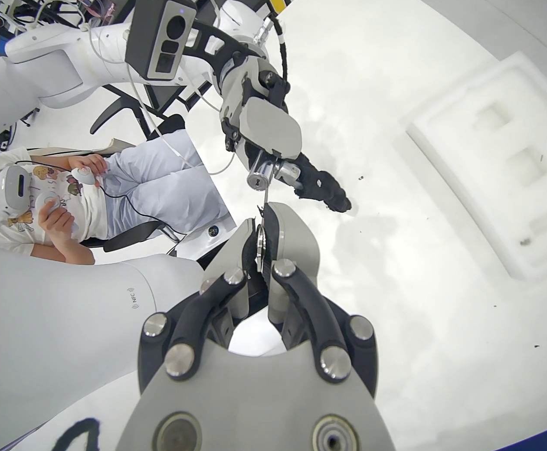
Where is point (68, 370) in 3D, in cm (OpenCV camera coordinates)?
(-26.4, 18.8, 24.1)

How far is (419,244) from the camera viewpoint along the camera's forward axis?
373 mm

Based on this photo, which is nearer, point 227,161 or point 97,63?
point 97,63

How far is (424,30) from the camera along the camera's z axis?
363 millimetres

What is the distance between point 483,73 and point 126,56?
50.0 centimetres

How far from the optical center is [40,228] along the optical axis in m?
0.567

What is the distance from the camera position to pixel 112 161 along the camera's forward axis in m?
0.749

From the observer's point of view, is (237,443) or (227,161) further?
(227,161)

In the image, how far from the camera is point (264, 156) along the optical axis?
16.7 cm

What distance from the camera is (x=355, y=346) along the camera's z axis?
0.068 m

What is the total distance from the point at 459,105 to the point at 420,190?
148 millimetres

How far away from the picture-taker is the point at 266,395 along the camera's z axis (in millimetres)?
53

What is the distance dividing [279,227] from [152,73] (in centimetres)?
18.0

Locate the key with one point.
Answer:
(263, 200)

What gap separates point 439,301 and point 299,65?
0.568 m

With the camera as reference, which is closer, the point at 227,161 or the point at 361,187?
the point at 361,187

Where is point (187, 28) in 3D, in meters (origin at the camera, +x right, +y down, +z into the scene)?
(-0.071, -0.161, 0.153)

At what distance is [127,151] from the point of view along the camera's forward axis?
74.6 centimetres
